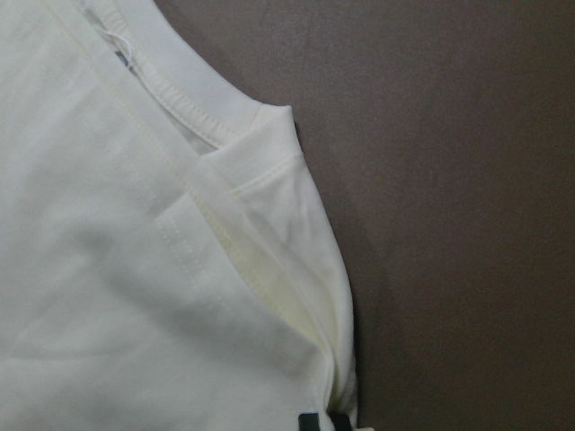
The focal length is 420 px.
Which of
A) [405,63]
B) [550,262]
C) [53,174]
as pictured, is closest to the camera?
[550,262]

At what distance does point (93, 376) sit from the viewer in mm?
179

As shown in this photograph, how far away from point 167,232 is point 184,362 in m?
0.055

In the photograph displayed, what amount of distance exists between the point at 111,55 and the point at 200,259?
11.2 cm

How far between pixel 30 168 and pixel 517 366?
0.229 meters

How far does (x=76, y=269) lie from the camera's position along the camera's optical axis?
0.618 ft

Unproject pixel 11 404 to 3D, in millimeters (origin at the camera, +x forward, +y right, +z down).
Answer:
(184, -124, 85)

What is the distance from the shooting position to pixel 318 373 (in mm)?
160

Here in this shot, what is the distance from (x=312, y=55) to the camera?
0.614 ft

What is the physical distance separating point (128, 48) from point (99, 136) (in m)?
0.046

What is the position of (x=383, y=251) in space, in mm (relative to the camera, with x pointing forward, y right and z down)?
(166, 38, 15)

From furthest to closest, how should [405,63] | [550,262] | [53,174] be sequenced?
[53,174]
[405,63]
[550,262]

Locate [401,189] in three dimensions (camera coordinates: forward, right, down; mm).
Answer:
(169, 46, -10)

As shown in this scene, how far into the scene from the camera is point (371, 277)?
165 millimetres

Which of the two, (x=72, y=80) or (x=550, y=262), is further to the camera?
(x=72, y=80)

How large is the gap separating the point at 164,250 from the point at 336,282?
76mm

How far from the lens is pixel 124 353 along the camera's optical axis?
0.179 m

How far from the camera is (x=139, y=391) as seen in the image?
6.88 inches

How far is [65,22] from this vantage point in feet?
0.695

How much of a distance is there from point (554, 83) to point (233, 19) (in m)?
0.143

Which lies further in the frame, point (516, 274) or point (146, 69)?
point (146, 69)

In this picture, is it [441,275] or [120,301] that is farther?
[120,301]

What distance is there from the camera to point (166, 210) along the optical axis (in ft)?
0.597
